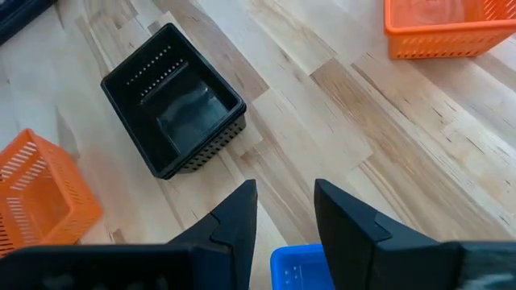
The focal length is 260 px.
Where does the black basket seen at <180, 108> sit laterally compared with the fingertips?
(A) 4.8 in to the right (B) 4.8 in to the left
(B)
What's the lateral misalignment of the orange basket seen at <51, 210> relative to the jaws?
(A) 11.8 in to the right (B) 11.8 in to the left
(B)
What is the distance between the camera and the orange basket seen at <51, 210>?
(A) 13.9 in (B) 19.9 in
(A)
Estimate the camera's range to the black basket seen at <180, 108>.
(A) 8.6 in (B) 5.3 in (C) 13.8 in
(C)
